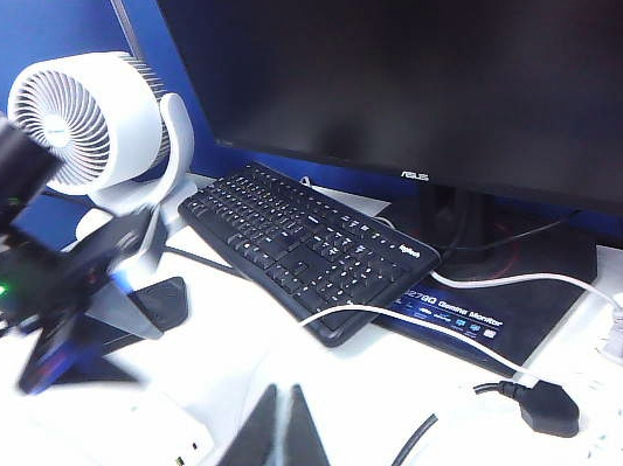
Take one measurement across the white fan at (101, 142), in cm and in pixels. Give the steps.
Actual size: about 22.0 cm
Edge pixels: (82, 194), (134, 57)
Apparent size = sqrt((134 - 82)^2 + (194 - 57)^2) = 147 px
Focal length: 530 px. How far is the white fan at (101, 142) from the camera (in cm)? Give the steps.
Depth = focal length * actual size / apparent size = 530 * 22.0 / 147 = 79.3 cm
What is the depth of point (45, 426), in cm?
52.8
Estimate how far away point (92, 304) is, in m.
0.40
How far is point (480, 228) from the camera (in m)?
0.55
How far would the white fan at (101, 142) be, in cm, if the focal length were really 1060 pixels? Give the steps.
Depth = focal length * actual size / apparent size = 1060 * 22.0 / 147 = 158.6 cm
